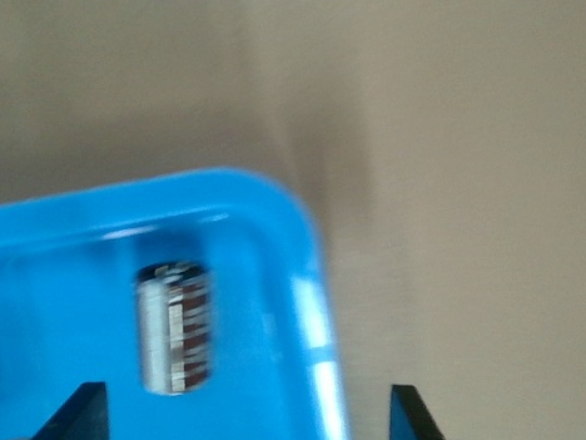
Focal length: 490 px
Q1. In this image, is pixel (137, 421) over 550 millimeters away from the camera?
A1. no

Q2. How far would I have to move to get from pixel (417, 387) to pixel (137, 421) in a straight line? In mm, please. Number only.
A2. 133

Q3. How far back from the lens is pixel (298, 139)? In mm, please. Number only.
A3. 201

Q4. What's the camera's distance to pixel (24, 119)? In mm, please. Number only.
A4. 190

